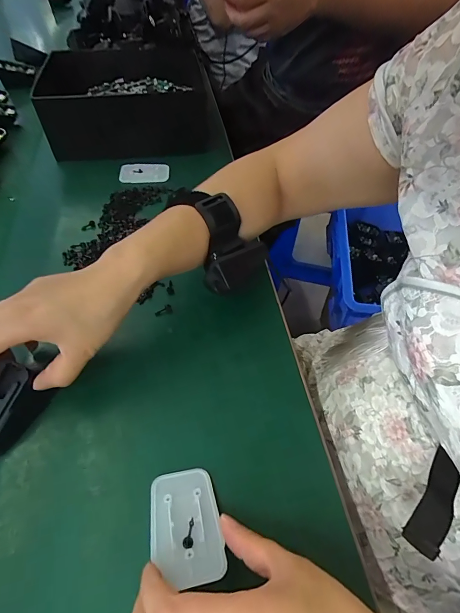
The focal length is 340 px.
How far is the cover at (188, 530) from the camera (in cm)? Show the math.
Edge pixels: (171, 472), (195, 587)
True span: about 7.8 cm
Span in pixels = sqrt((195 - 171)^2 + (587 - 472)^2) = 117 px
Depth = focal length * true span / span in pixels = 340 * 7.8 / 117 = 22.7 cm
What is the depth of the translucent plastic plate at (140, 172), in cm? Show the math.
Edge pixels: (119, 173), (169, 173)
True span: about 7.5 cm
Span in pixels = 169 - 119 = 50 px
Depth = focal length * true span / span in pixels = 340 * 7.5 / 50 = 51.0 cm
